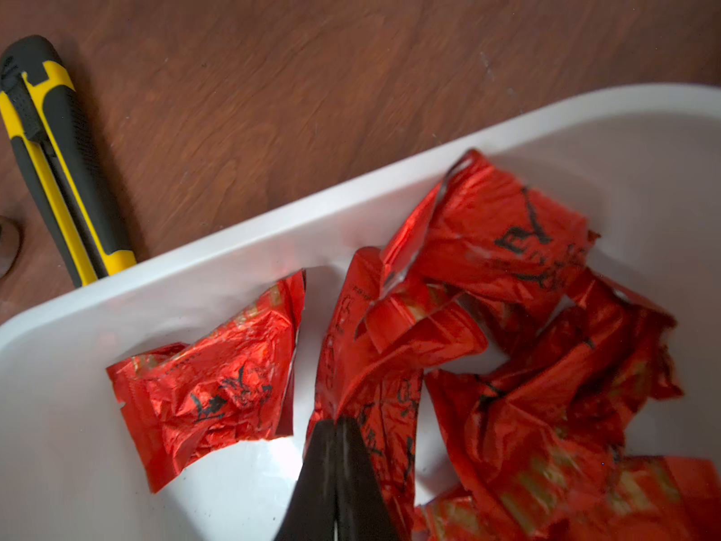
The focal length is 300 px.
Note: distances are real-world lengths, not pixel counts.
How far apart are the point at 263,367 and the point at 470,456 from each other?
8.2cm

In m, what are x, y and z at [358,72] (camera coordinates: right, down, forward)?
(-0.001, -0.082, 0.134)

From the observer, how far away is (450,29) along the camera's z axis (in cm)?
13.0

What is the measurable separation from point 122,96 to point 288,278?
12.9cm

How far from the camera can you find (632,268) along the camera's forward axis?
0.400 ft

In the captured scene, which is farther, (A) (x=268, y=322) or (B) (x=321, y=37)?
(B) (x=321, y=37)

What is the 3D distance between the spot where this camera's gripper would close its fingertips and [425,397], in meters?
0.047

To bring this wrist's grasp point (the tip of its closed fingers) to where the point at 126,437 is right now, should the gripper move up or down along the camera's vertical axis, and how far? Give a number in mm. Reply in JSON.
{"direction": "down", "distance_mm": 23}

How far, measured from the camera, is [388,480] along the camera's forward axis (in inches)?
3.73

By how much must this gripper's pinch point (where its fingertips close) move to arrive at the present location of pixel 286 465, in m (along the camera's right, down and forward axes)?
(-0.026, 0.030, 0.037)

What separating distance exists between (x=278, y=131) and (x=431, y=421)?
13.6 cm

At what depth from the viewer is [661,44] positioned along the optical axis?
0.122 metres

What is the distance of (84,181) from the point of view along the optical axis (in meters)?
0.138

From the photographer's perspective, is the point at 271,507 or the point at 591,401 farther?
the point at 271,507

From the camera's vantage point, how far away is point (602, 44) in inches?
4.89

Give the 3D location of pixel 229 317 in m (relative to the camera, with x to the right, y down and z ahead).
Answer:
(-0.056, 0.018, 0.125)

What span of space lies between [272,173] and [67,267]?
11.1cm

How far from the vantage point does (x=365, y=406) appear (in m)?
0.091

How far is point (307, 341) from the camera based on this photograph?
0.422 ft

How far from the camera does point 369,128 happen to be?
133 mm

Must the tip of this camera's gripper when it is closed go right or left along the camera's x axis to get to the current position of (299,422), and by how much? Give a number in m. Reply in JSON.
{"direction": "left", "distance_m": 0.020}

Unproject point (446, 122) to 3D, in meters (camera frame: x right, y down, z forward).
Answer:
(0.035, -0.058, 0.130)

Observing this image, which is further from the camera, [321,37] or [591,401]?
[321,37]

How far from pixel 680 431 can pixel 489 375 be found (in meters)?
0.069

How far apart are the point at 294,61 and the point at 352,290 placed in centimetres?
10.5
